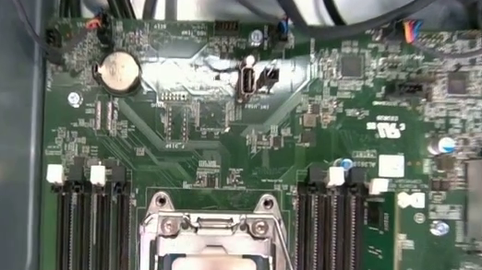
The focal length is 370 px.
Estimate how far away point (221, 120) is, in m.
0.195
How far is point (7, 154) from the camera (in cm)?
16.3
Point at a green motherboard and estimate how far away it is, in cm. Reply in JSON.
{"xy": [211, 118], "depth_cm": 19.5}
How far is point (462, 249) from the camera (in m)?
0.196
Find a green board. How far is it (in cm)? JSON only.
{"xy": [363, 99], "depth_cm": 19.6}
